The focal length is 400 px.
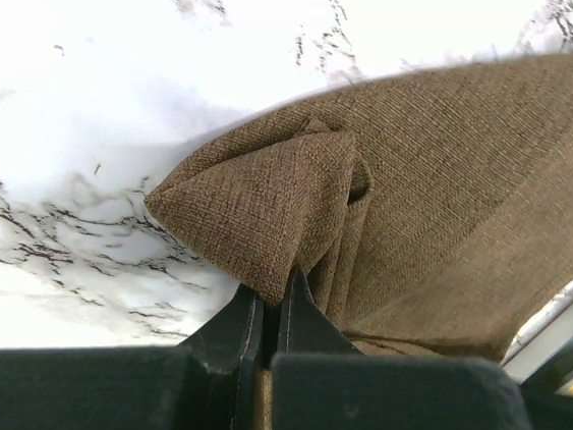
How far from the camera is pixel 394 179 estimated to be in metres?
0.146

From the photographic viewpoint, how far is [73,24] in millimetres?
93

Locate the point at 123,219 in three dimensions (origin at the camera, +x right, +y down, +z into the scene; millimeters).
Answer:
(-50, 1, 124)

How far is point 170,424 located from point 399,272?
149mm

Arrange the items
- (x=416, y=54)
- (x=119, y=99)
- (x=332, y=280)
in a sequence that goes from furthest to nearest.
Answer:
(x=332, y=280) → (x=416, y=54) → (x=119, y=99)

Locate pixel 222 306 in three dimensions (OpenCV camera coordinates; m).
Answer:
(-0.026, 0.037, 0.160)

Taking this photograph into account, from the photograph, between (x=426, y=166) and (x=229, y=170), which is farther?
(x=426, y=166)

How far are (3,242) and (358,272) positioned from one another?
0.408 feet

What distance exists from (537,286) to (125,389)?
0.261m

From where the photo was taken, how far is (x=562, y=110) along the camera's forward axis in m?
0.152

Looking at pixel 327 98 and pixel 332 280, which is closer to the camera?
pixel 327 98

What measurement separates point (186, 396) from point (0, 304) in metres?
0.117

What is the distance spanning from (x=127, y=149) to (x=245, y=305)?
0.179 ft

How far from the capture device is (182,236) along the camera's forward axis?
11.9cm

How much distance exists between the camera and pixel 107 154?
0.112 meters

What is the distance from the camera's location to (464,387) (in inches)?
1.20

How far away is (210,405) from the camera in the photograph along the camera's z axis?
0.158ft

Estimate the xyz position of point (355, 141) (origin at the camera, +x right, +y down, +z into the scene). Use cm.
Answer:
(2.3, -2.4, 13.1)

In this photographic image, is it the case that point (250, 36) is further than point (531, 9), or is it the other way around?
point (531, 9)

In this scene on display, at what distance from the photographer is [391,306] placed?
19.0 cm

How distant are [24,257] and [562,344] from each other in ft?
1.083

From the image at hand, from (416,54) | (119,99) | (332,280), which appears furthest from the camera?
(332,280)

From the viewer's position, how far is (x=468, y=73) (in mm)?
135
